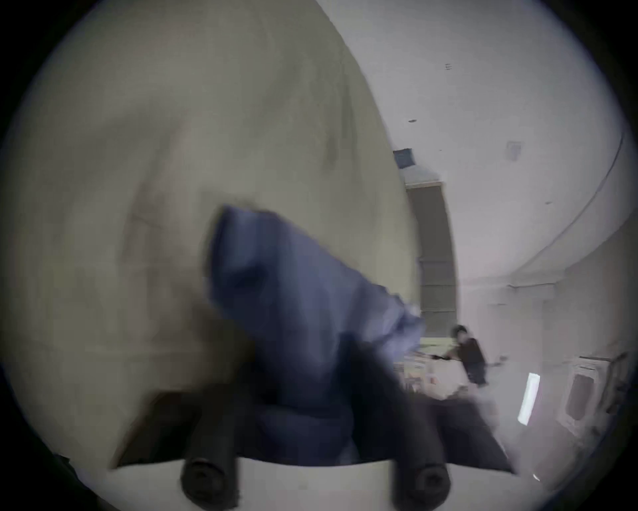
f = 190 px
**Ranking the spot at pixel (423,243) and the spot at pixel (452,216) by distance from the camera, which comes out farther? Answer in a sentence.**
Between the spot at pixel (423,243) and the spot at pixel (452,216), the object deeper in the scene is the spot at pixel (452,216).

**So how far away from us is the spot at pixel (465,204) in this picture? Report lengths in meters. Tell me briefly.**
The spot at pixel (465,204) sits 1.456 meters from the camera.

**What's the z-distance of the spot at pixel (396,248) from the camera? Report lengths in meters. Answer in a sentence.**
The camera sees the spot at pixel (396,248) at a depth of 0.527 meters.

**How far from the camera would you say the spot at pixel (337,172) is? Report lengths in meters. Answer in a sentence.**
In this image, the depth of the spot at pixel (337,172) is roughly 0.197 meters.

